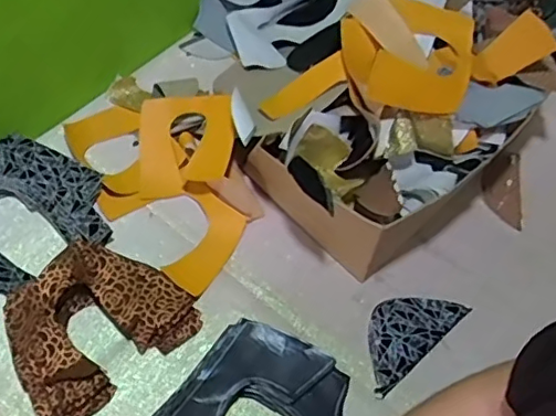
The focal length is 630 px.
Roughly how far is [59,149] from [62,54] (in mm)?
114

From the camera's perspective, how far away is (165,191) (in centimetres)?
73.6

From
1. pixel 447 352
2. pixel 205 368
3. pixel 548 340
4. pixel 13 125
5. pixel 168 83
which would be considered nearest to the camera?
pixel 548 340

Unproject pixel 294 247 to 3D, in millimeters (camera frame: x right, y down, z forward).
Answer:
(18, 45, 713)

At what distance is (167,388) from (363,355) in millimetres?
201

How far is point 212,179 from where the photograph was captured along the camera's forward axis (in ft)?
2.333

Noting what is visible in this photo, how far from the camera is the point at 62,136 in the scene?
2.450 ft

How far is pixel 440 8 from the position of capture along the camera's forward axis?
0.750 meters

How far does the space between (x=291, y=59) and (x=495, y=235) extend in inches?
14.18

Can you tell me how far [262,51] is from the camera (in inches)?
32.99

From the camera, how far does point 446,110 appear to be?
2.305 ft

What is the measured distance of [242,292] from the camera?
672 mm

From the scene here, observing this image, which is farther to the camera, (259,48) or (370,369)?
(259,48)

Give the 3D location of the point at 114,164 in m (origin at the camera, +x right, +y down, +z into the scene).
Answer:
(-0.202, -0.053, 0.762)

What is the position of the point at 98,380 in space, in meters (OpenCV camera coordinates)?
(-0.169, 0.163, 0.572)

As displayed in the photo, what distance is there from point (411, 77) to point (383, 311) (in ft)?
0.813

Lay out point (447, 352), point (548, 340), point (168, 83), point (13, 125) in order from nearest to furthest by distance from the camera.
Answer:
point (548, 340)
point (447, 352)
point (13, 125)
point (168, 83)

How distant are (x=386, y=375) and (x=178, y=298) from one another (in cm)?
22.2

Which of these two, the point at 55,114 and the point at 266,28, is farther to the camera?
the point at 266,28

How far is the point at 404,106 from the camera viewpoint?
686mm

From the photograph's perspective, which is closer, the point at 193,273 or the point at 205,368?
the point at 205,368

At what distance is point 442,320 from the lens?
2.201 feet

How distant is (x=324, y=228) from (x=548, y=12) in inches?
28.22
